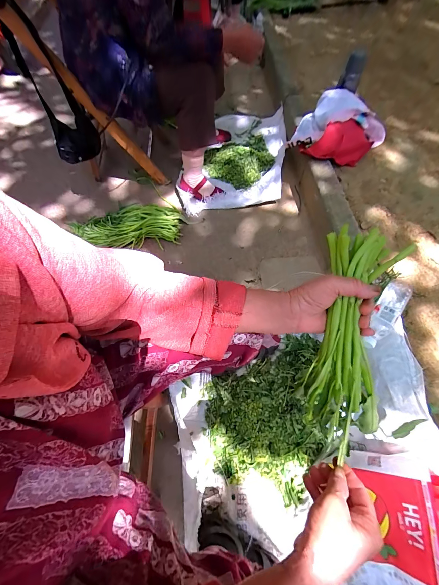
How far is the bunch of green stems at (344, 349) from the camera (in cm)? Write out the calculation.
Opposite edges: (372, 229), (324, 458)
Actual span ≈ 31.3 cm
Span in pixels = sqrt((372 - 324)^2 + (458 - 229)^2) = 234 px
Focal length ≈ 250 px
Distance = focal length * actual span / span in pixels = 250 * 31.3 / 234 = 33.4 cm
